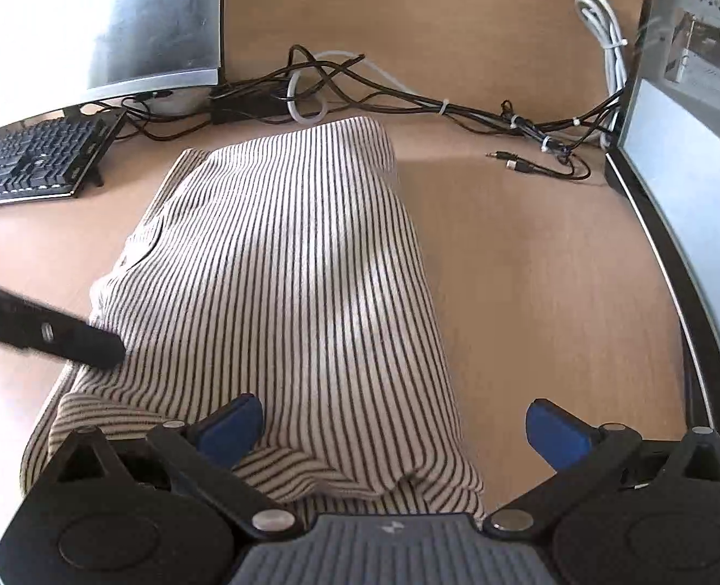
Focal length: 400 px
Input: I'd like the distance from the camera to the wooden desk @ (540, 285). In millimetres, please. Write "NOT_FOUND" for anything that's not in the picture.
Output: ~255 mm
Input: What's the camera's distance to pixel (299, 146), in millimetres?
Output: ~275 mm
